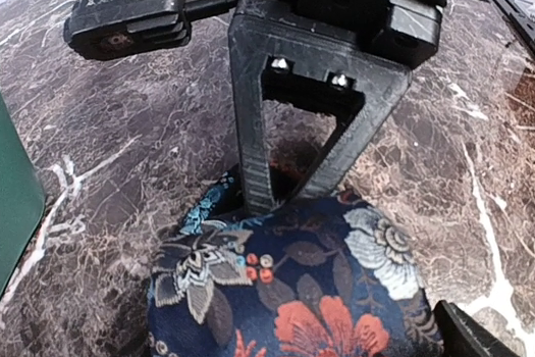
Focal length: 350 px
How much more must the gripper move forward for its fingers to be level with the green tray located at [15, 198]?

3.3 cm

Depth of the floral cloth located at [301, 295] from the viewer?

7.0 cm

Gripper needs to go left or right to reach the green tray?

left

